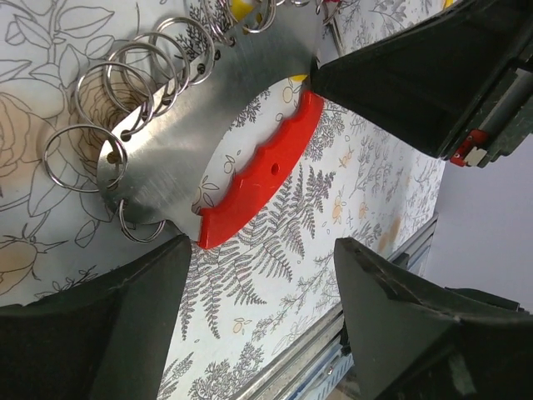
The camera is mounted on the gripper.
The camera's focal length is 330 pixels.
### How far is the red handle seen at x=254, y=187 from the end effector fingertips? A rough figure will do.
4 cm

